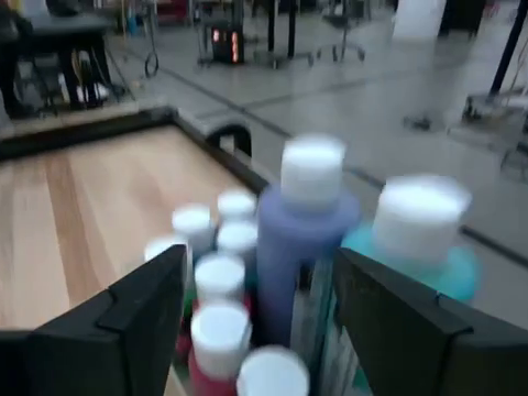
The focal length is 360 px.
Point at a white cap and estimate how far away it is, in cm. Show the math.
Position in the image: (273, 375)
Endpoints: (240, 370), (307, 370)
Size in the image = 307 - 240 = 67 px
Physical size ≈ 2.7 cm
Distance = focal length · physical size / size in the image = 360 · 2.7 / 67 = 14.5 cm
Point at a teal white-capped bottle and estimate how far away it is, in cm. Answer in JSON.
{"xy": [407, 238], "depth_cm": 12.7}
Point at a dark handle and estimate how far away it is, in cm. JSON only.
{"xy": [233, 131], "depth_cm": 54.8}
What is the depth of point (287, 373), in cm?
14.5
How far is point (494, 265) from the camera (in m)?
1.557
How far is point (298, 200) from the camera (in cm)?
16.2
